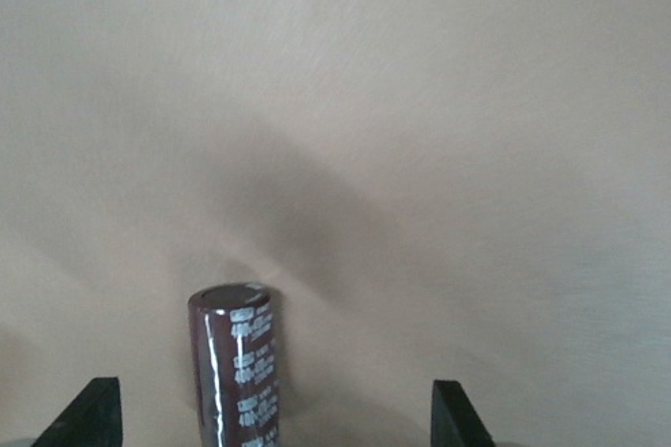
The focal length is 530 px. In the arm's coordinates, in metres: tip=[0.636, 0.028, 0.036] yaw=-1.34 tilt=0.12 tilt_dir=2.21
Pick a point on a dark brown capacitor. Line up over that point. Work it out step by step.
Dark brown capacitor: at (234, 374)
Going straight down, the gripper lands at: (294, 354)
Error right in the image: about -0.017 m
Error up in the image: about 0.003 m
Image right, in the arm's axes = (cos(yaw), sin(yaw)) = (cos(-1.34), sin(-1.34)) = (0.229, -0.973)
Image up, in the arm's axes = (-sin(yaw), cos(yaw)) = (0.973, 0.229)
Move = error right * image right + error up * image up = -0.017 * (0.229, -0.973) + 0.003 * (0.973, 0.229) = (-0.001, 0.017) m
Goal = tip + move = (0.636, 0.028) + (-0.001, 0.017) = (0.635, 0.045) m
Distance to move = sqrt((-0.001)^2 + 0.017^2) = 0.017 m
Already lined up (within 0.02 m)? 0.017 < 0.02, so yes
